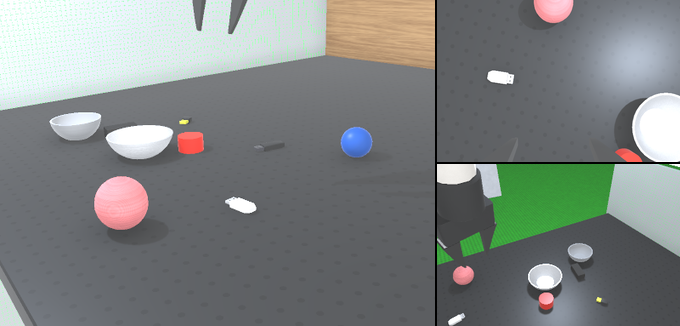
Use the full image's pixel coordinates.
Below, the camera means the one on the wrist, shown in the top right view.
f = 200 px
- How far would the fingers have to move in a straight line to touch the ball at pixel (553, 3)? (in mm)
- 200 mm.
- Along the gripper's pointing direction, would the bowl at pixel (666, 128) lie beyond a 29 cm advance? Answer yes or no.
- No.
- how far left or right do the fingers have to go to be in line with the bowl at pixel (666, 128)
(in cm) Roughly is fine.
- 18 cm right.
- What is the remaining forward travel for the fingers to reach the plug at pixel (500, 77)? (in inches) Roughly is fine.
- 7 in.
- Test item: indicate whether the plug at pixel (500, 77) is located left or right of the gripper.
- Left.
